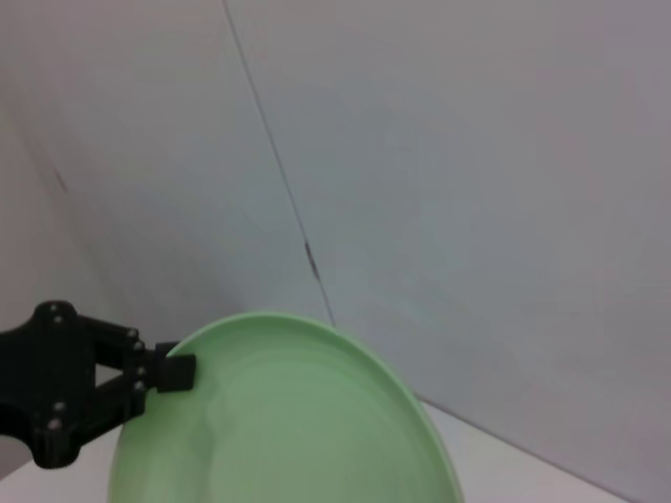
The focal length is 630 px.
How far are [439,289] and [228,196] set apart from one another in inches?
12.67

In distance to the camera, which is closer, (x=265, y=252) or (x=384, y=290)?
(x=384, y=290)

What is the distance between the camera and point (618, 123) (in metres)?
0.349

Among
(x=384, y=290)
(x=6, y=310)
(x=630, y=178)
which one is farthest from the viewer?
(x=6, y=310)

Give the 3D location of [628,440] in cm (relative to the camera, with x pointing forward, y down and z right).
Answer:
(46.8, 13.7, 20.9)

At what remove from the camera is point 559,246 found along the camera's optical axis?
1.387 ft

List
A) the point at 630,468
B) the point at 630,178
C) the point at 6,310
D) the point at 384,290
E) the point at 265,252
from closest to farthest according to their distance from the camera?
the point at 630,178
the point at 630,468
the point at 384,290
the point at 265,252
the point at 6,310

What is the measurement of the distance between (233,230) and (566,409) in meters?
0.454

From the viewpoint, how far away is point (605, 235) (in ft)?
1.286

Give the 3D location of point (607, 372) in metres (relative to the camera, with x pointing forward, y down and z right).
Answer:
(0.450, 0.084, 0.186)

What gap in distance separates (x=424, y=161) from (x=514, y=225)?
0.084m

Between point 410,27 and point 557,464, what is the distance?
378 mm

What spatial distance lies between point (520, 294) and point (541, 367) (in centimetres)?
6.7

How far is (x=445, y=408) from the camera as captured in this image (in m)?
0.635

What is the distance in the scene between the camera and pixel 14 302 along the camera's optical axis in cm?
127.9

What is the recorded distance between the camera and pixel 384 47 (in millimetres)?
449

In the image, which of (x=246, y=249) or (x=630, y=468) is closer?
(x=630, y=468)

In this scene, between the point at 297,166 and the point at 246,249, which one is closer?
the point at 297,166

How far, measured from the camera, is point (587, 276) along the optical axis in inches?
16.47

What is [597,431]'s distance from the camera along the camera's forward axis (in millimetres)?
489

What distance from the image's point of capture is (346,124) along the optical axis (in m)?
0.523

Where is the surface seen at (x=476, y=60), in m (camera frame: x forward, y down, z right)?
(0.396, -0.120, 0.083)

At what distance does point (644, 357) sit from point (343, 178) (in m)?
0.280
